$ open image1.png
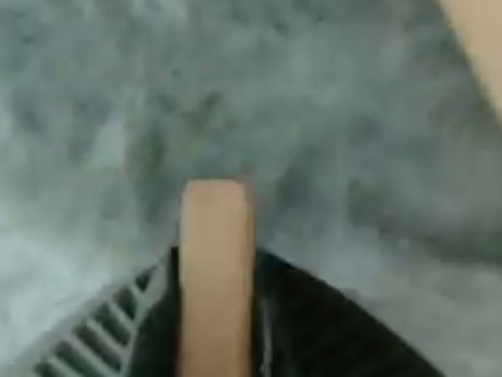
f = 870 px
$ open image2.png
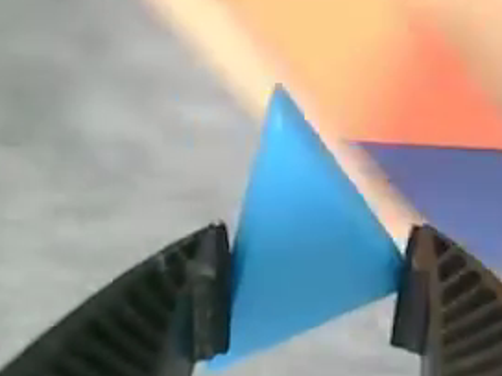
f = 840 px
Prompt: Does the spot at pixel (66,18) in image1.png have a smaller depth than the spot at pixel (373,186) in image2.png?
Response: yes

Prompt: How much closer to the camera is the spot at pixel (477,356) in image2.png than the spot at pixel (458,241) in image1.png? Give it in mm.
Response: 28 mm

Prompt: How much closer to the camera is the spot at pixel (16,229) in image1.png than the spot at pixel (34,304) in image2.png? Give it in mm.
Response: 74 mm

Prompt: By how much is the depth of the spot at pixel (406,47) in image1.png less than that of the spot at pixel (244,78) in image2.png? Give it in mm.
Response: 57 mm

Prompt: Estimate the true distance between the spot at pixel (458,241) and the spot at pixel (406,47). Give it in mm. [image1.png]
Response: around 33 mm

